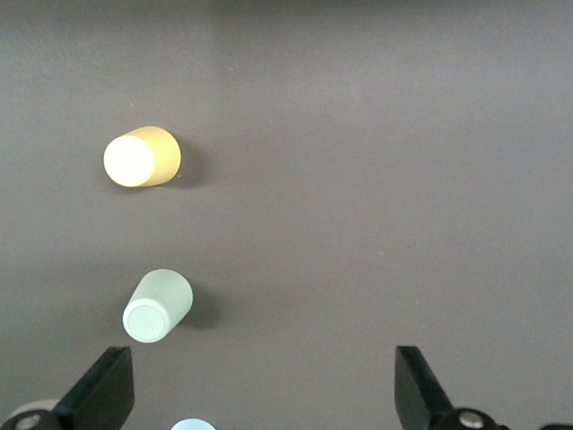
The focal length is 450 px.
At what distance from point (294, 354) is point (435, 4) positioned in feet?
1.613

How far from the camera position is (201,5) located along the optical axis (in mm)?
537

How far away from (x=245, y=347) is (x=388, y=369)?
0.203m

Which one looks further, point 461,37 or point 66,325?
point 66,325

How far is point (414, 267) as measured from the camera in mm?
606

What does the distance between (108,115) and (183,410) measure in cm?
42.4

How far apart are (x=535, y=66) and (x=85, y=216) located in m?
0.609

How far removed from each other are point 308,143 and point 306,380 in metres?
0.333

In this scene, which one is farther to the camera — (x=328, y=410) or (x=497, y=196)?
(x=328, y=410)

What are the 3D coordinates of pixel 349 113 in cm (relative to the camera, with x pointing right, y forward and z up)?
(7.9, 56.5, 12.9)

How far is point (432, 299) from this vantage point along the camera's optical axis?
0.615m

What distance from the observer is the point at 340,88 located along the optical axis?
55.8 centimetres

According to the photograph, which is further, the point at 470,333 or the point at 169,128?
the point at 470,333

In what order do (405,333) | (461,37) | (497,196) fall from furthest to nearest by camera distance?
(405,333)
(497,196)
(461,37)

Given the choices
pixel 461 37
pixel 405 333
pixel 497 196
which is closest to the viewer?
pixel 461 37

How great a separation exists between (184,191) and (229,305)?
0.166 meters

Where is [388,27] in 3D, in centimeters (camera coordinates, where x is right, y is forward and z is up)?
(12.5, 54.4, 23.1)

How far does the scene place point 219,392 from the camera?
64.2 centimetres

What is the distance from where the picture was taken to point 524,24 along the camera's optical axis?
1.787 ft

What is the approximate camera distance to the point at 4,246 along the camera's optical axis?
1.956ft

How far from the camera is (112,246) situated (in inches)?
23.54

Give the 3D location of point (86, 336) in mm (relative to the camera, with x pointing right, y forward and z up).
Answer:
(-279, 623, -169)

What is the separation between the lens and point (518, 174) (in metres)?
0.582
